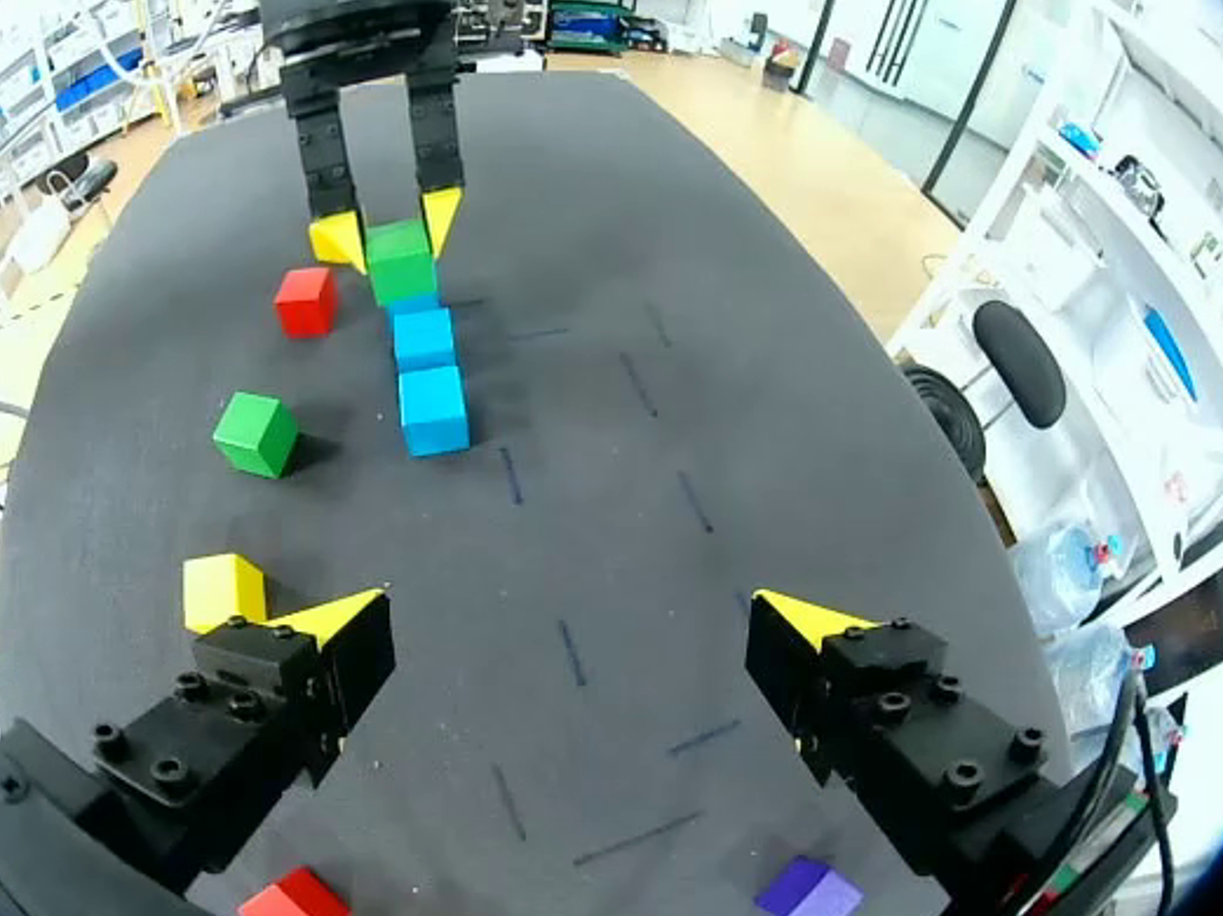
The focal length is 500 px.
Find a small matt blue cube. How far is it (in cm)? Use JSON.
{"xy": [435, 416], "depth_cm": 21.6}
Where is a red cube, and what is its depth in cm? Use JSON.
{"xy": [308, 299], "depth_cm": 24.7}
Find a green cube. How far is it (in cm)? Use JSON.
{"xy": [257, 428], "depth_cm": 19.8}
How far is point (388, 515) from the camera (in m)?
0.216
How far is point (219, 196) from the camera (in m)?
0.351
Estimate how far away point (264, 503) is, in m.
0.208
